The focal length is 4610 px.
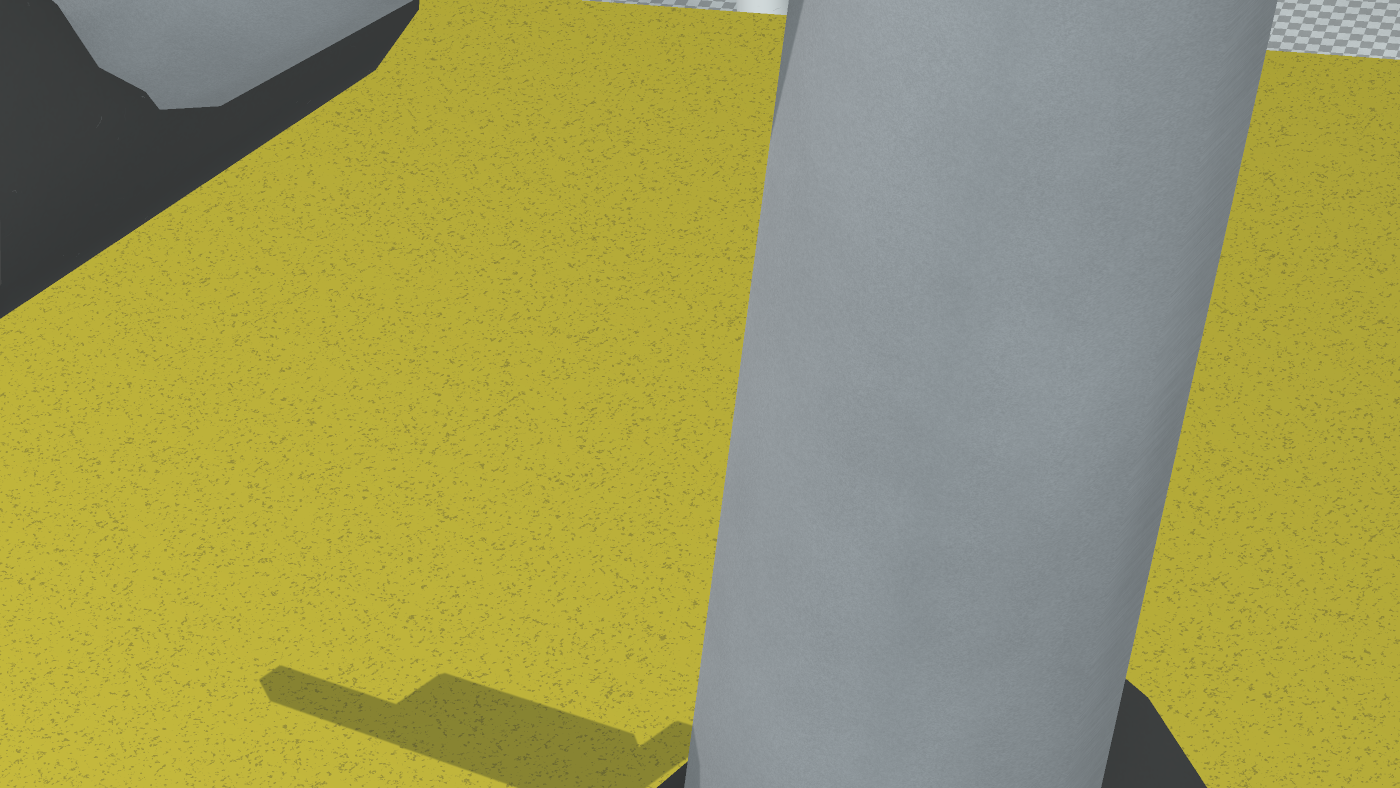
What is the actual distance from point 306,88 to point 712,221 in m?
0.561

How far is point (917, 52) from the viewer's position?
0.689 m

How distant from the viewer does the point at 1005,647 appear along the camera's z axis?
77.0cm

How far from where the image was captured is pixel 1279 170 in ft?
4.532

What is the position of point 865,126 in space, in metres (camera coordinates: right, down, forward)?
(0.025, -0.041, 0.706)

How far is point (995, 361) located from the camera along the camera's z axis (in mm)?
724

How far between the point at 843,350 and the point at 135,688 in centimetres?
52.4

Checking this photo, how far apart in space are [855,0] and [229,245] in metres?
0.727

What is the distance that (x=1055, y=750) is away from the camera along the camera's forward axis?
2.613 ft

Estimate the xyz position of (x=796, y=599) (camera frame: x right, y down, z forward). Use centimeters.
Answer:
(1.6, 3.5, 77.5)

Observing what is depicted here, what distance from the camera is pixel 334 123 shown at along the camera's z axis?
4.775 ft

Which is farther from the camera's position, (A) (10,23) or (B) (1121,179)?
(A) (10,23)

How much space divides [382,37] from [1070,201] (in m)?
0.185

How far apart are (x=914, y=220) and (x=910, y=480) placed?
0.176 feet

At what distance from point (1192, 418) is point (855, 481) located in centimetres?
54.2

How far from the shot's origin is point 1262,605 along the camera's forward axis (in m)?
1.207

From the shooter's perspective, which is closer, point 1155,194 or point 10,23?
point 1155,194

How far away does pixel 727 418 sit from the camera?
1.301 metres

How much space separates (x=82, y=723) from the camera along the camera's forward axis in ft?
3.976

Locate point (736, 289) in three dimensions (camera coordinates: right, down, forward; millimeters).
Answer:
(11, -31, 1355)
